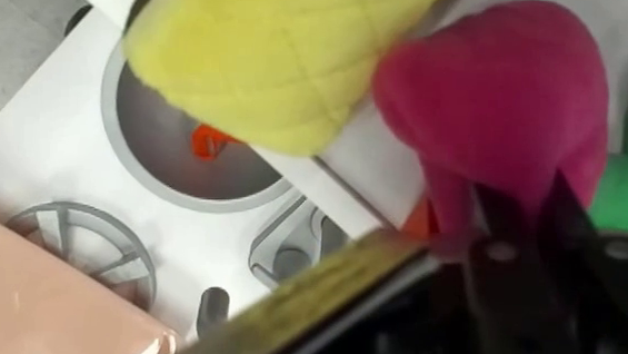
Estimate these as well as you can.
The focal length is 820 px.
> How far off is the surface at (348, 210) from whoever took this picture?
0.212 meters
> How far from the camera would you say the surface at (49, 244) is?
0.641 meters
> What's the distance from my viewpoint to the surface at (488, 267)?
0.117 meters
> What distance separates the surface at (49, 76) from the camera?
0.610 meters
> Distance of the surface at (386, 345) from the lens?
0.114 meters
